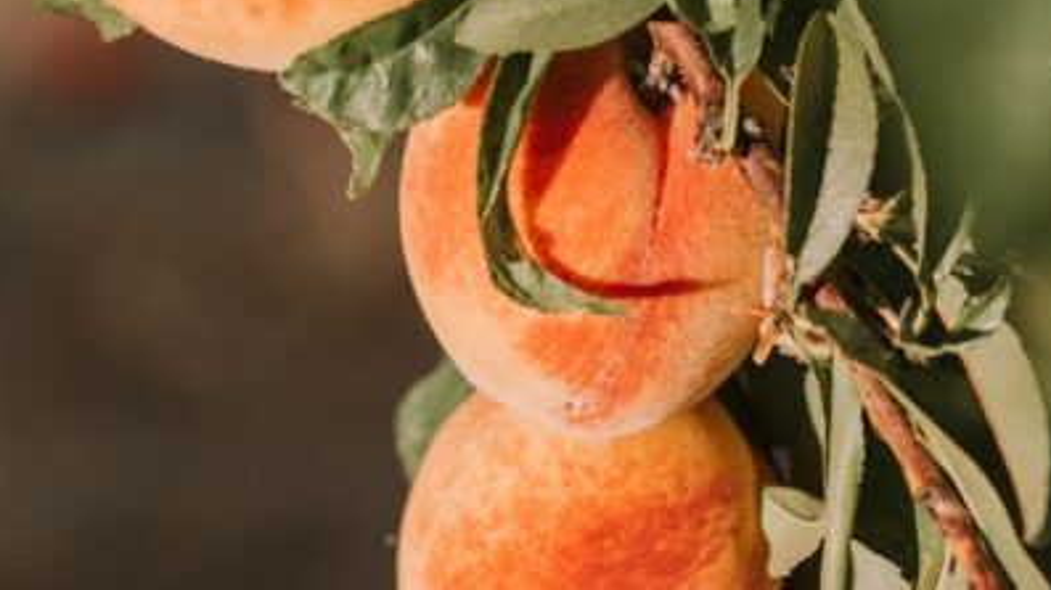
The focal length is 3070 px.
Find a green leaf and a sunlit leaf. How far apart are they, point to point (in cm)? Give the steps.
Green leaf: at (890, 85), depth ≈ 48.3 cm
Sunlit leaf: at (827, 146), depth ≈ 49.0 cm
Offset across the image ≈ 1.3 cm
Depth offset = 49.0 - 48.3 = 0.7 cm
Distance = √(offset across the image² + depth offset²) = √(1.3² + 0.7²) = 1.5 cm
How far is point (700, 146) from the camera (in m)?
0.514
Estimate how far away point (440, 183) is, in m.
0.524
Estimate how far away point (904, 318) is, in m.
0.509
